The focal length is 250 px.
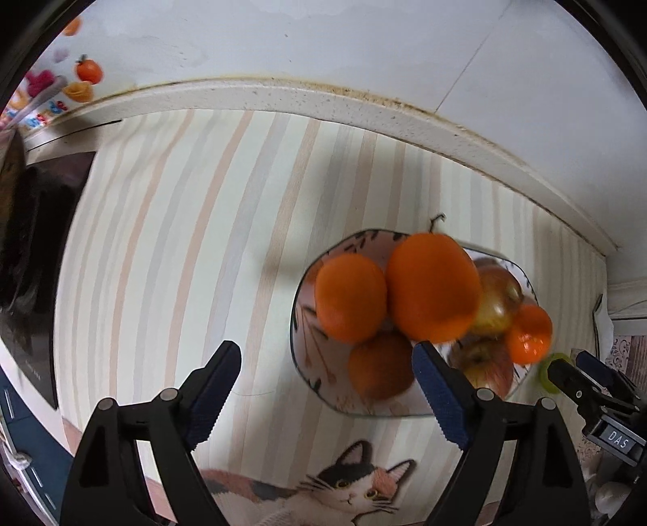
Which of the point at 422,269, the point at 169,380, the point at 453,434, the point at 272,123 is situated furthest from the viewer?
the point at 272,123

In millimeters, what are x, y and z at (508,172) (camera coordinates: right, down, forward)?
(237, -131, 235)

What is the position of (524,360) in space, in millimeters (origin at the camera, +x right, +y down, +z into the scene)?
(205, 88, 181)

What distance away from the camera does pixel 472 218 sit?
24.4 centimetres

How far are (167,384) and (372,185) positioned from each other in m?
0.290

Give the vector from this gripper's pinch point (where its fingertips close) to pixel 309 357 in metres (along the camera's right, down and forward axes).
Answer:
(-0.011, 0.031, 0.059)

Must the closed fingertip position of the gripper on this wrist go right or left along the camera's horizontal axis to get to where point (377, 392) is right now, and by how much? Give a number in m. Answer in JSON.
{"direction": "right", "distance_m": 0.038}

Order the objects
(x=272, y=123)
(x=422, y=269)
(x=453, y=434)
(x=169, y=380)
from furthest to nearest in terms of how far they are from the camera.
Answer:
(x=272, y=123)
(x=169, y=380)
(x=422, y=269)
(x=453, y=434)

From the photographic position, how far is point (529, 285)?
0.210 meters

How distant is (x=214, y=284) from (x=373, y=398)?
0.547ft

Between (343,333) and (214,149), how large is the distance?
23.1 centimetres

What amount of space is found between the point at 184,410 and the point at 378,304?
12.8 centimetres

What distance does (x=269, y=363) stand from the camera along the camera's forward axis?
0.208 metres

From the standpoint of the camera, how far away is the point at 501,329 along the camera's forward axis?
17.1cm

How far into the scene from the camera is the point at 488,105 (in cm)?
16.5

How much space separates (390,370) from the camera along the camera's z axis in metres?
0.162

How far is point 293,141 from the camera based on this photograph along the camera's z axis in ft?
0.776

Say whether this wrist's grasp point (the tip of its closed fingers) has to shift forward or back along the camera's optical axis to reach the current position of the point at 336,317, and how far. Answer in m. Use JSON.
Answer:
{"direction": "forward", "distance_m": 0.025}

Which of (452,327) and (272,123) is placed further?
(272,123)

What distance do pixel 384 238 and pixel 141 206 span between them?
0.258 m

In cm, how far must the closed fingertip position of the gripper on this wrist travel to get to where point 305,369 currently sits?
6.6

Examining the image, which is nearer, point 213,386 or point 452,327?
point 213,386

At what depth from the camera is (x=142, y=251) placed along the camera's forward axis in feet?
0.684

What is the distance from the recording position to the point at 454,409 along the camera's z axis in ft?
0.218

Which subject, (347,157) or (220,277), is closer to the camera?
(220,277)

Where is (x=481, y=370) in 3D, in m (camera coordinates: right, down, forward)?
(0.129, 0.078, 0.163)

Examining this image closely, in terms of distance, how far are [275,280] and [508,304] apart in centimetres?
20.6
